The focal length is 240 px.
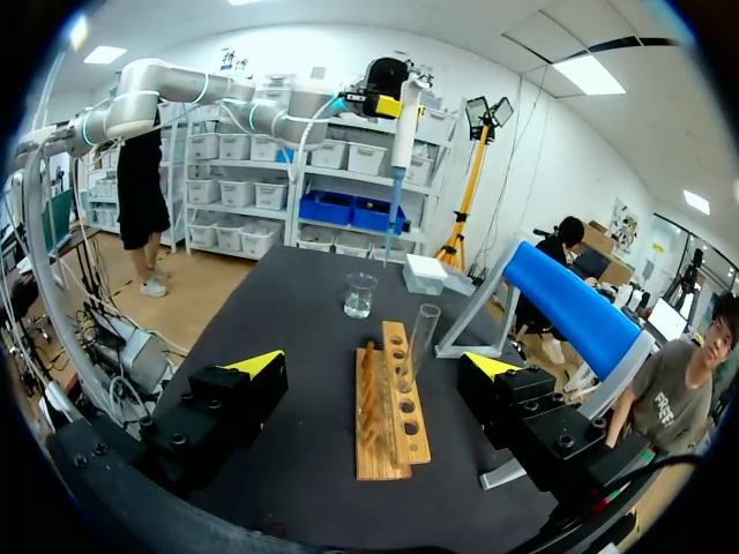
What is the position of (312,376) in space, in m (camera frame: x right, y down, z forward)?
(-0.101, 0.174, 0.363)

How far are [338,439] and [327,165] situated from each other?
1888mm

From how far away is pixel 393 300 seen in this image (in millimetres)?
626

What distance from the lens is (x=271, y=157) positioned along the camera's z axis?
5.708 ft

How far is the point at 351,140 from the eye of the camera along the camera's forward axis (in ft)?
6.58

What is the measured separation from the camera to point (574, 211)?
2.45 metres

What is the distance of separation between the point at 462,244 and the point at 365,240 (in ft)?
2.98

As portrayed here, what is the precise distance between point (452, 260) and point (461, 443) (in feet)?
5.78

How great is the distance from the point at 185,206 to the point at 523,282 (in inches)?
102.00

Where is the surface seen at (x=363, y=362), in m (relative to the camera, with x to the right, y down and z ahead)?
(-0.018, 0.155, 0.388)

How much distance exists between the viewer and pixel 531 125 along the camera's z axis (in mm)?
2003

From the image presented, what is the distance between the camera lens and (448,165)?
6.032 ft

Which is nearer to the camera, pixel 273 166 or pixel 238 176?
pixel 273 166

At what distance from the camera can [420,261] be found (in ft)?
2.38

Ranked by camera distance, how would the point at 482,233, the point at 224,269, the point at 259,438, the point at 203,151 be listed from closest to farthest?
the point at 259,438, the point at 203,151, the point at 224,269, the point at 482,233

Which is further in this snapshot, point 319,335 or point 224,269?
point 224,269

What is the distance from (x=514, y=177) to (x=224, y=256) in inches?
126.77

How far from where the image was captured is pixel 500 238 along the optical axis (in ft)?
8.55

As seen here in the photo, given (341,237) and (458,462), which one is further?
(341,237)

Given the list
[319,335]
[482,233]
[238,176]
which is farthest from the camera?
[482,233]

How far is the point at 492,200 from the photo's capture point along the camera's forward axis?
93.93 inches

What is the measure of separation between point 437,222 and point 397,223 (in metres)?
0.76

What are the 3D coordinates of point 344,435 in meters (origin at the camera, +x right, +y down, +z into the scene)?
(-0.041, 0.227, 0.278)
